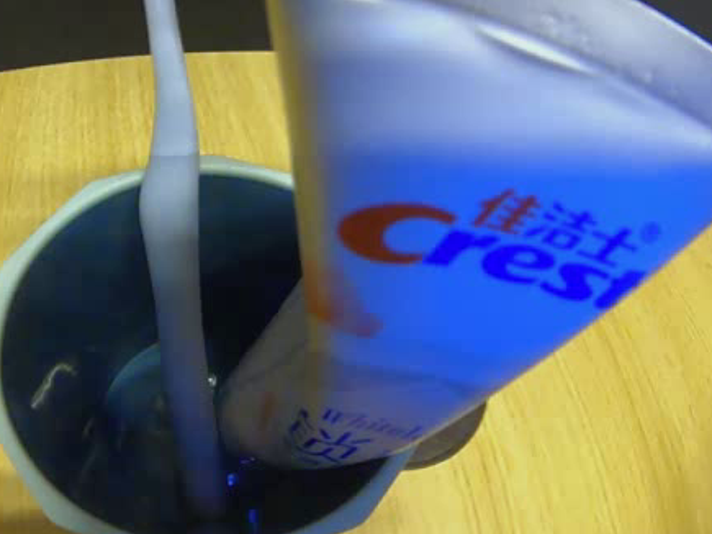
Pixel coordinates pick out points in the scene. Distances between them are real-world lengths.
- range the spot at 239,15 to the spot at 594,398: 0.355 metres
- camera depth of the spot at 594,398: 0.277 metres
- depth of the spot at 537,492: 0.237 metres
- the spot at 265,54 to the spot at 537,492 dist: 0.368 metres
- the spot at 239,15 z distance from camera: 0.324 metres
